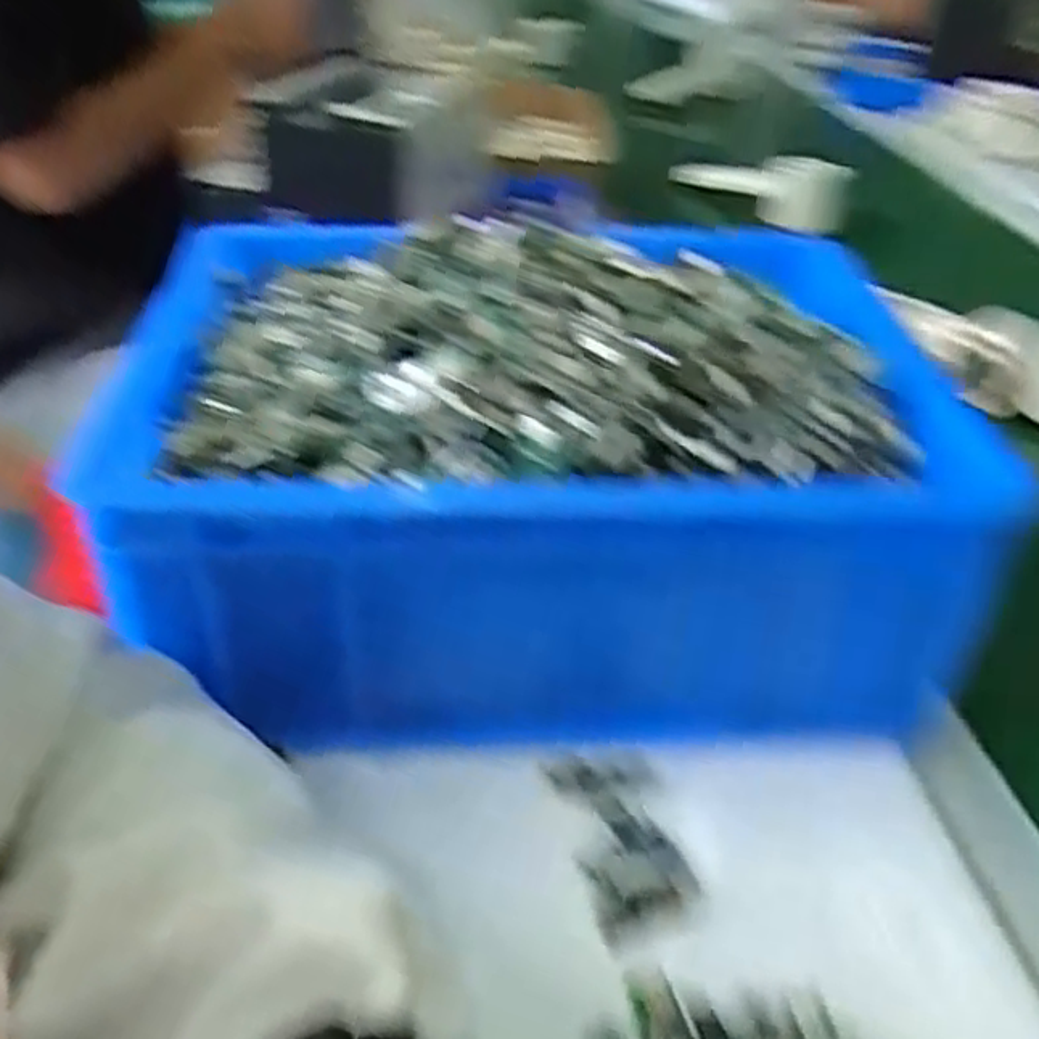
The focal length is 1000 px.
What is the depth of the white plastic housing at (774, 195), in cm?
101.3
